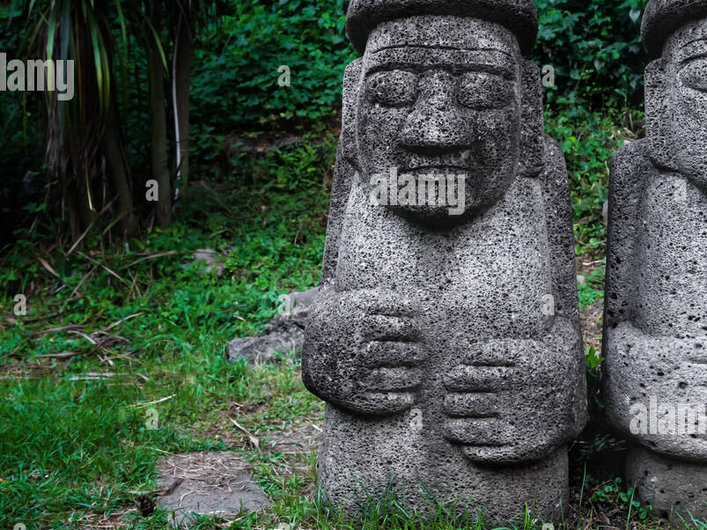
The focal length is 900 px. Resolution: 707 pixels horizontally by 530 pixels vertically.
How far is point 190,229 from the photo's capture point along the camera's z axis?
21.6 feet

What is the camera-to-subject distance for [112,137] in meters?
6.10

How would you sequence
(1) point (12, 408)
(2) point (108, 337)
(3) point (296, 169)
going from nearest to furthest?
(1) point (12, 408) → (2) point (108, 337) → (3) point (296, 169)

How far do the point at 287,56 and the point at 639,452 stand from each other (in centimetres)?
551

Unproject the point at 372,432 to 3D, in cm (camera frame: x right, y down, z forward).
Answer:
(6, 51, 278)

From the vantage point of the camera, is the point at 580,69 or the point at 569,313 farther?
the point at 580,69

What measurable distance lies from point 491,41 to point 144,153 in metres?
4.73

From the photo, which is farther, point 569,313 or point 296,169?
point 296,169

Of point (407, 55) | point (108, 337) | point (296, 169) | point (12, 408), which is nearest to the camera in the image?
point (407, 55)

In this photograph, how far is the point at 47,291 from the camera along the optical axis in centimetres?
604

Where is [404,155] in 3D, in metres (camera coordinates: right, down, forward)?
(0.15, -0.33, 2.68)

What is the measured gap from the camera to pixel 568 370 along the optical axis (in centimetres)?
271

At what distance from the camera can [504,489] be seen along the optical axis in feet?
8.94

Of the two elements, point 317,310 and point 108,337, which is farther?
point 108,337

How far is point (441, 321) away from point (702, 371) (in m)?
0.81

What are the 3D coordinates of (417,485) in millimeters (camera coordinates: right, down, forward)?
(198, 672, 2752)

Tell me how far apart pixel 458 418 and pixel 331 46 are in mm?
5651

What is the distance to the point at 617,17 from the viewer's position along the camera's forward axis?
704 cm

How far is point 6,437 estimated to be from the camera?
3.87 metres

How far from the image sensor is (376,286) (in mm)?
2770

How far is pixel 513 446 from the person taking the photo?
265 cm

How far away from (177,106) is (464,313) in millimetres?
4212

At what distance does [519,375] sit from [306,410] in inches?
74.4
